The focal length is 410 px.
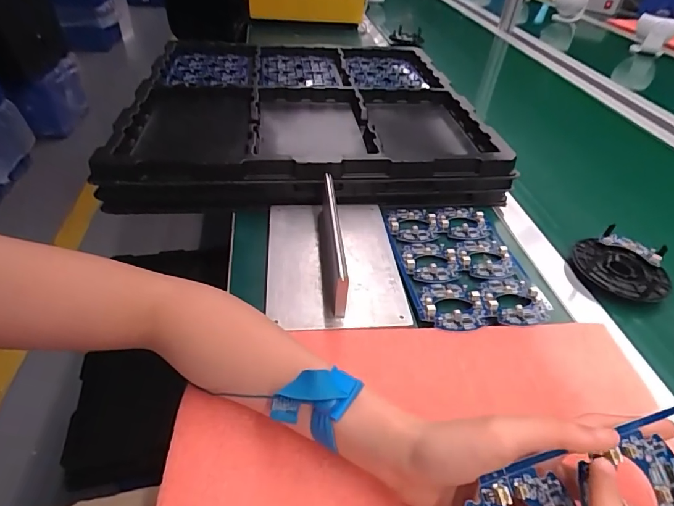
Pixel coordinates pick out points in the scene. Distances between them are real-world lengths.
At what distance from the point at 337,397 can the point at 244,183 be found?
321 mm

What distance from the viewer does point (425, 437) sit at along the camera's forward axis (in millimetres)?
233

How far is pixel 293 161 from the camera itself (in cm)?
49.9

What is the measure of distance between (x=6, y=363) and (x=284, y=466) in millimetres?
211

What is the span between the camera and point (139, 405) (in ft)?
2.248

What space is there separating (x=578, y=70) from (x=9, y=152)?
6.559ft

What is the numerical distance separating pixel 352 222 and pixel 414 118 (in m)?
0.283

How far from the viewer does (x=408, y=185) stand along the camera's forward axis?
53.4cm

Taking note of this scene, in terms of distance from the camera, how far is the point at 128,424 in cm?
67.0

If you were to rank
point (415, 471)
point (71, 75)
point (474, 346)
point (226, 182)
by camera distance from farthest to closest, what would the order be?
1. point (71, 75)
2. point (226, 182)
3. point (474, 346)
4. point (415, 471)

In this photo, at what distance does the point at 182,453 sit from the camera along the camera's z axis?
0.297 m

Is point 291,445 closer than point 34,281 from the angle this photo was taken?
No

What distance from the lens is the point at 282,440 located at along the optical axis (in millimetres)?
305

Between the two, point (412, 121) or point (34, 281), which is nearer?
point (34, 281)

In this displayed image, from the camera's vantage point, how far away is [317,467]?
0.958 ft

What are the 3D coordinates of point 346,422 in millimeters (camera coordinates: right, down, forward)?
(6, 106, 259)

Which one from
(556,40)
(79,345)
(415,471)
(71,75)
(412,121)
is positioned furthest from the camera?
(71,75)

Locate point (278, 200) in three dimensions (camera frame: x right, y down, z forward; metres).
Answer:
(-0.074, -0.067, 0.522)

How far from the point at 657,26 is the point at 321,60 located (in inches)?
43.29

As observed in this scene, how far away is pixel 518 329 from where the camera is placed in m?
0.395

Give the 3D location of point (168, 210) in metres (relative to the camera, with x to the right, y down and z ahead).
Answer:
(-0.209, -0.053, 0.514)

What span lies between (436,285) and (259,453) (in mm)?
240
